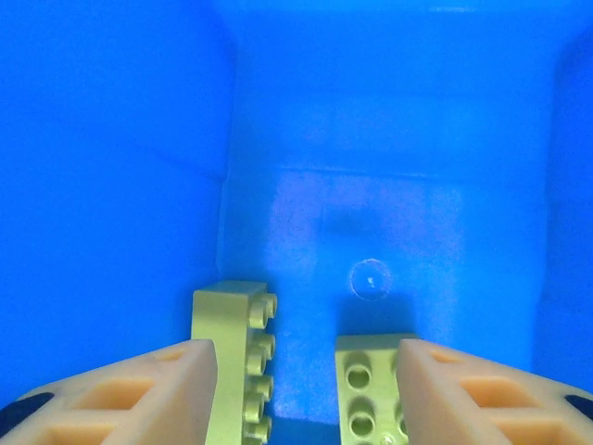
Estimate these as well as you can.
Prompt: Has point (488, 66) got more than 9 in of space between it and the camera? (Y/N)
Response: N.

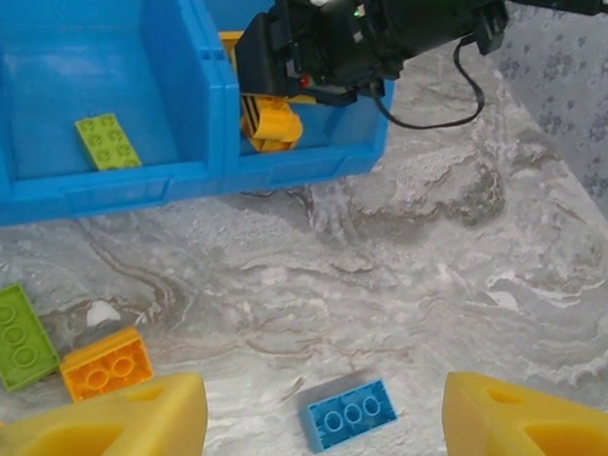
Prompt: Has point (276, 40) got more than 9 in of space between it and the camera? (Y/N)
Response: Y.

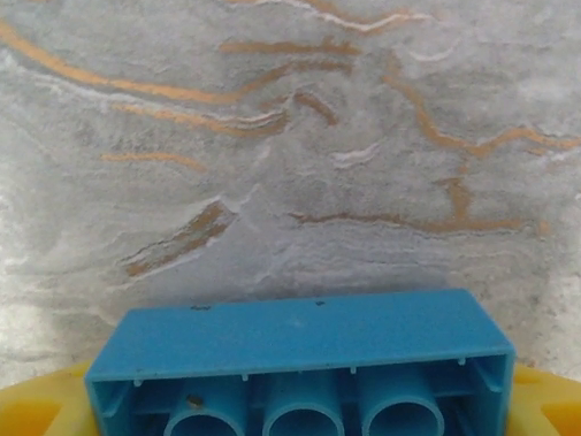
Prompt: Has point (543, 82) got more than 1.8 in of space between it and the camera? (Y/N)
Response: Y.

